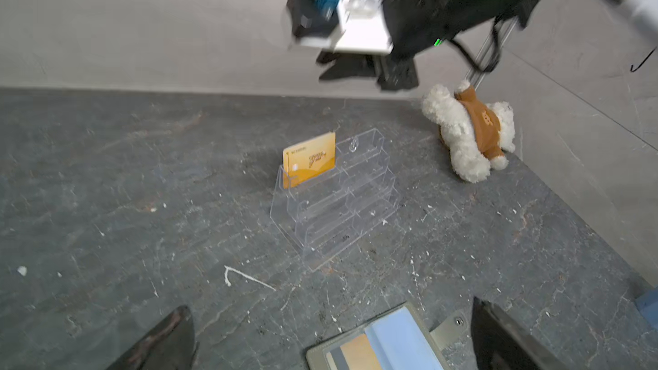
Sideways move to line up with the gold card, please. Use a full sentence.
Compared with the fingertips, the gold card sits off to the side by 3.8 centimetres left.
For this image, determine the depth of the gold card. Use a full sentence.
Along the camera's viewing axis, the gold card is 42.3 centimetres out.
